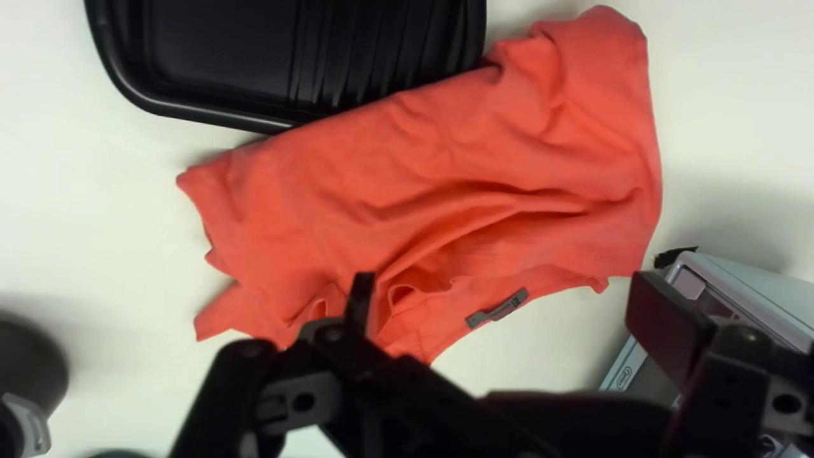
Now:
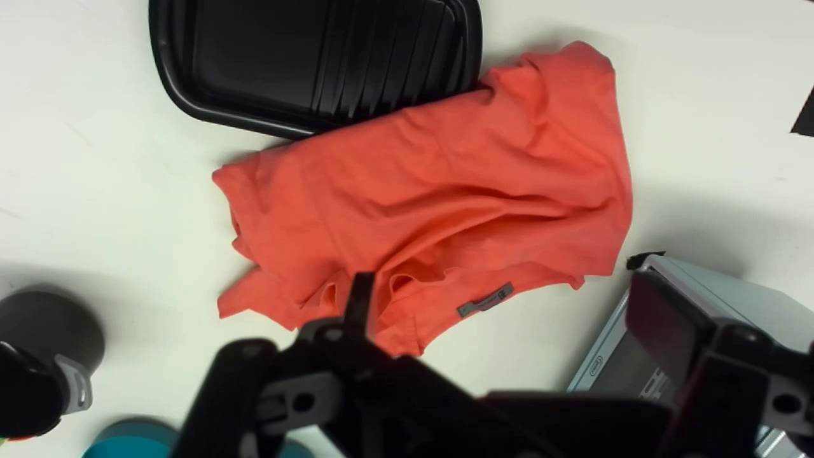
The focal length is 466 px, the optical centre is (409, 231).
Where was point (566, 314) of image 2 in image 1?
[587, 320]
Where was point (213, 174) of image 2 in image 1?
[178, 178]
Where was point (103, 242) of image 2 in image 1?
[57, 261]
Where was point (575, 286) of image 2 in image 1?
[597, 289]
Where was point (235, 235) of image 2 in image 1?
[208, 247]
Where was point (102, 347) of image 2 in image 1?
[65, 379]
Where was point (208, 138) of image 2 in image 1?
[169, 136]
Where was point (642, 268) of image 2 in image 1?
[673, 267]
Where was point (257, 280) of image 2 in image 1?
[237, 297]
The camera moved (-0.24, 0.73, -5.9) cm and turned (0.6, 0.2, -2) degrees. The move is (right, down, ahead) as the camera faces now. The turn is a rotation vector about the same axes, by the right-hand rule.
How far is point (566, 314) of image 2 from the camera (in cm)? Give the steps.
Same point in image 1: (587, 320)
Lens distortion: small
With the camera's turn undone = (587, 320) rotated by (-0.6, -0.2, 2) degrees = (582, 331)
Disparity in y = 331 - 314 = 17 px
Pixels from centre = 331 - 231 = 100 px
Depth = (focal length * move down - pixels from centre * move ahead) / disparity = (466 * 0.73 - 100 * (-5.9)) / 17 = (340.18 - (-590)) / 17 = 930.18 / 17 = 54.7 cm
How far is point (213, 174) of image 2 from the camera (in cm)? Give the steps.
Same point in image 1: (178, 178)
Lens distortion: small
With the camera's turn undone = (178, 178) rotated by (-0.6, -0.2, 2) degrees = (178, 175)
Disparity in x = 178 - 213 = -35 px
Pixels from centre = 178 - 409 = -231 px
Depth = (focal length * move right - pixels from centre * move ahead) / disparity = (466 * (-0.24) - (-231) * (-5.9)) / (-35) = (-111.84 - 1362.9) / (-35) = -1474.74 / (-35) = 42.1 cm
